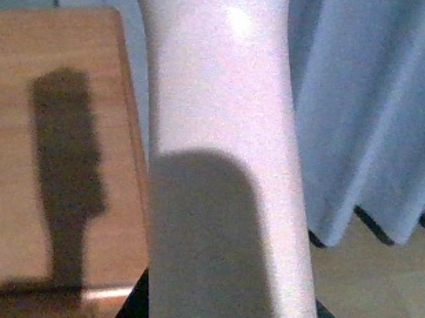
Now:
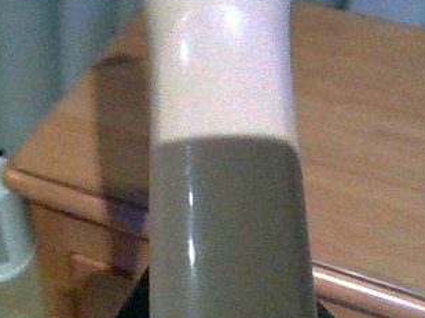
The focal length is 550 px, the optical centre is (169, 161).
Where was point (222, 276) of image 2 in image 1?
moved
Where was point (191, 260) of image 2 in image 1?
moved
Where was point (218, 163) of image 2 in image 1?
moved
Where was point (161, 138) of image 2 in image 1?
moved
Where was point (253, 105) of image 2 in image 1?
moved
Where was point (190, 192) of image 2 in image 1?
moved
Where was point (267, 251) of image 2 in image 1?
moved
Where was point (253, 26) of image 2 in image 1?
moved
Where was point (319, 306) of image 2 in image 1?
on the gripper
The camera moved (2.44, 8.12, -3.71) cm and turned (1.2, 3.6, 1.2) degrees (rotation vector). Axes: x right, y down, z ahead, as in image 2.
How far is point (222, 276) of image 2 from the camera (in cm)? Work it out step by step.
Match in image 1: it moved, so can't triangulate
Depth ≈ 7.1 cm
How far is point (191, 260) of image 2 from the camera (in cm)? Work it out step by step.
Match in image 1: it moved, so can't triangulate
Depth ≈ 7.2 cm
